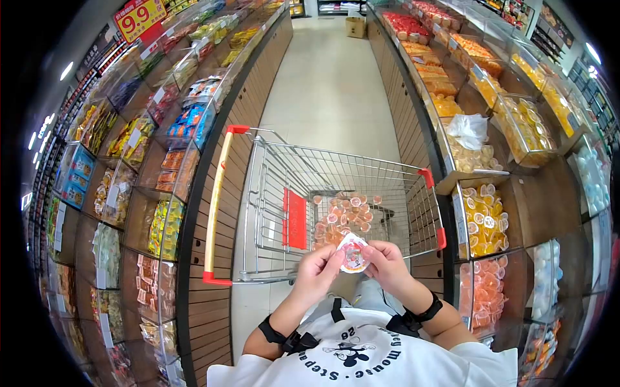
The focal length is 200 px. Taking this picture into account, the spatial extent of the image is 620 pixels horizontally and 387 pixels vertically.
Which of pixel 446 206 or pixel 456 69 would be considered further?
pixel 456 69

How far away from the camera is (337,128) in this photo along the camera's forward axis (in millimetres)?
1684

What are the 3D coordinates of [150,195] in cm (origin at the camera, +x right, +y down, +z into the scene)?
(-95.7, 4.0, 78.6)

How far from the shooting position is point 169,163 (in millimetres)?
858

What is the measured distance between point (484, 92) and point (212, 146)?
1.545m

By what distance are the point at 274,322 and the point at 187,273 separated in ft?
2.600

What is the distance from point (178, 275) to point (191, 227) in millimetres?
260

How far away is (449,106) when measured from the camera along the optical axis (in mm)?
911

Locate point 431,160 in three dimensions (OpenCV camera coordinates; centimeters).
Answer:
(57.2, -14.6, 93.3)

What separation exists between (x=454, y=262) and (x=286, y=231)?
2.269 ft

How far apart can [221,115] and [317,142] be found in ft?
2.689

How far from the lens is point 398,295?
0.836ft

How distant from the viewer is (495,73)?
0.666 meters

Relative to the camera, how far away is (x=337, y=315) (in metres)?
0.386

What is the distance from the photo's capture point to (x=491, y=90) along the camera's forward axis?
59.1 centimetres

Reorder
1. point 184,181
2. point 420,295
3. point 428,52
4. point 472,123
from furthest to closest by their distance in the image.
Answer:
point 428,52 > point 184,181 > point 472,123 > point 420,295

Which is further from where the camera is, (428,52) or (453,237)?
(428,52)

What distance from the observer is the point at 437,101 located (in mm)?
949

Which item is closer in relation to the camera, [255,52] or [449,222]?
[449,222]

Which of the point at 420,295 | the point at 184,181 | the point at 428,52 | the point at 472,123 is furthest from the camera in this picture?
the point at 428,52

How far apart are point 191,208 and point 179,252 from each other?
24.4 cm

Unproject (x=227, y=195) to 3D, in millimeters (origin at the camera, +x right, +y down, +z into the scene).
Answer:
(-667, 49, 1260)

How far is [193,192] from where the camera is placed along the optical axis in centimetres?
88.7
